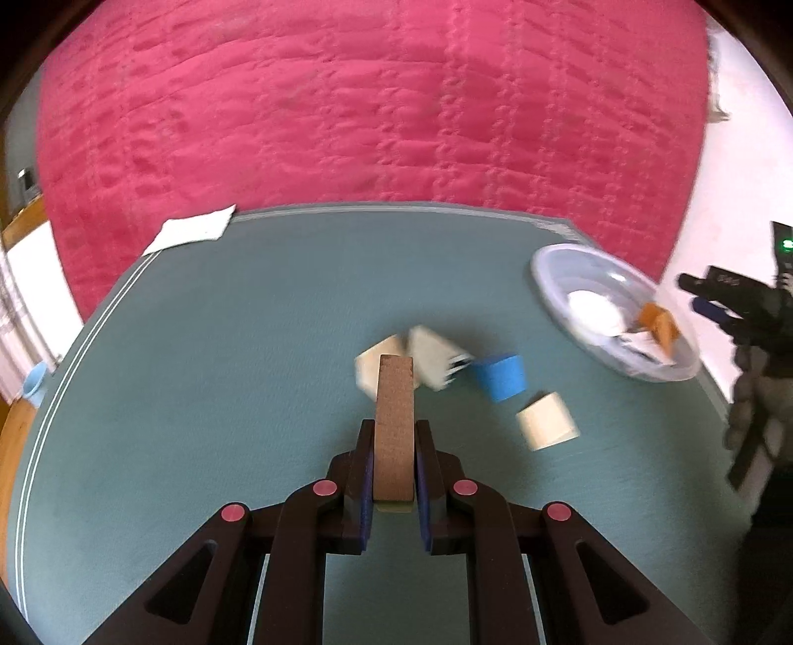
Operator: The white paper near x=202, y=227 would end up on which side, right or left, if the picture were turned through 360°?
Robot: left
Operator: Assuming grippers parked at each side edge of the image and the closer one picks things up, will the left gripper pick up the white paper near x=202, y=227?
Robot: yes
